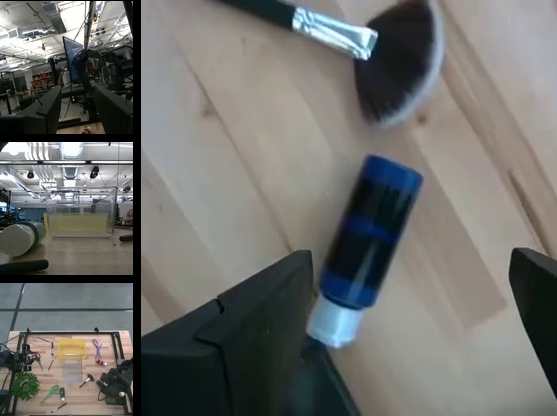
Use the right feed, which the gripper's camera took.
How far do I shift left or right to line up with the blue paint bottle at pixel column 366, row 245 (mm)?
20 millimetres left
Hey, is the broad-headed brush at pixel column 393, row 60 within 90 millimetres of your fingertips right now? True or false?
false
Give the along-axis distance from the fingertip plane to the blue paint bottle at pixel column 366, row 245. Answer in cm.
7.5 centimetres
